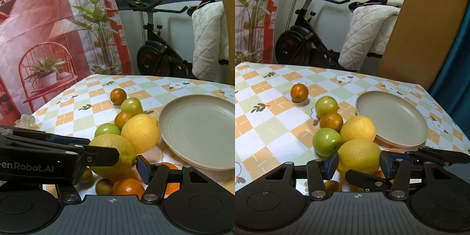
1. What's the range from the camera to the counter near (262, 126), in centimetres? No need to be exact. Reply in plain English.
The depth of the counter near (262, 126) is 22cm.
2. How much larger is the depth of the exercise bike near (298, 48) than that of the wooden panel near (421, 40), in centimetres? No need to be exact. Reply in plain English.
The exercise bike near (298, 48) sits deeper in the scene than the wooden panel near (421, 40), by 51cm.
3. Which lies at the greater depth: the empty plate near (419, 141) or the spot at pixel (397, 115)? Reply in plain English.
Between the empty plate near (419, 141) and the spot at pixel (397, 115), the one lying at greater depth is the spot at pixel (397, 115).
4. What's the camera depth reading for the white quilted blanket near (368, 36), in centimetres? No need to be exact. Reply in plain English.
The camera sees the white quilted blanket near (368, 36) at a depth of 70cm.
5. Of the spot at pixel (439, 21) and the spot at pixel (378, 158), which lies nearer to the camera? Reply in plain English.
Depth-wise, of the spot at pixel (439, 21) and the spot at pixel (378, 158), the nearer is the spot at pixel (378, 158).
